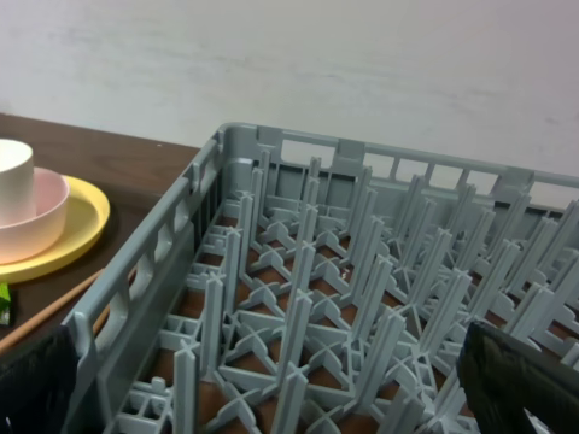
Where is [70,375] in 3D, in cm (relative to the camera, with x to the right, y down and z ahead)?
(-5.3, 3.8, 9.1)

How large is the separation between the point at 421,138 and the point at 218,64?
306mm

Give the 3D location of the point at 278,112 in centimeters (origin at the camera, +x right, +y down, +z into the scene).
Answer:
(-1.8, -15.3, 57.4)

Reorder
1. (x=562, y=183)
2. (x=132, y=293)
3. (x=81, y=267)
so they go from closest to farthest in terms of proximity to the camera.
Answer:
(x=132, y=293) < (x=81, y=267) < (x=562, y=183)

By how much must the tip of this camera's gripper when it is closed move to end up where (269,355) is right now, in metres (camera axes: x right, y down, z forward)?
(-0.008, 0.068, 0.195)

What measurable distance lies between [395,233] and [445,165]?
90 mm

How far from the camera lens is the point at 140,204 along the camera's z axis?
450 millimetres

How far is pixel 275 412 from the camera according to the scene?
0.252 metres

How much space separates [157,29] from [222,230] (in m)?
0.326

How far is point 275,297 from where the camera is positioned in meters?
0.327

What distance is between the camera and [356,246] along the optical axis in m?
0.403

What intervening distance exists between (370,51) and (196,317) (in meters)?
0.408

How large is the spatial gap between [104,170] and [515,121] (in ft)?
1.827

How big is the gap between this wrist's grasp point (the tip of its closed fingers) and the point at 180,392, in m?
0.126

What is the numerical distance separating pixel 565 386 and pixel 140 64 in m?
0.616

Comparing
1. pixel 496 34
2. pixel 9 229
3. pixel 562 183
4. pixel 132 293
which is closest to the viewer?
pixel 132 293

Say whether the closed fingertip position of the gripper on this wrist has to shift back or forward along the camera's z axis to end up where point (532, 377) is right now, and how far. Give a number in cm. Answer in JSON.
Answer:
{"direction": "back", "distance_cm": 2.1}

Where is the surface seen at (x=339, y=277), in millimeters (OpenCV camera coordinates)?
(46, 57, 369)

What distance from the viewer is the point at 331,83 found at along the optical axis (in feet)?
1.790

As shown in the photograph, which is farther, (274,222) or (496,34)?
(496,34)

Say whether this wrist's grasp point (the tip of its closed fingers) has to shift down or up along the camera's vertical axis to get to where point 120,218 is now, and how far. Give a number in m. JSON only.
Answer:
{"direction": "up", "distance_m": 0.032}

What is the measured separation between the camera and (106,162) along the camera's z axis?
0.533 m

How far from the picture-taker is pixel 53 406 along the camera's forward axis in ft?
0.272

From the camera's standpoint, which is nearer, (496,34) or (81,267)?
(81,267)

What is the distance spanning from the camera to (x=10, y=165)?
0.324 m

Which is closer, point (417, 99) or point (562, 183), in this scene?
point (562, 183)

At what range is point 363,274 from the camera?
348 millimetres
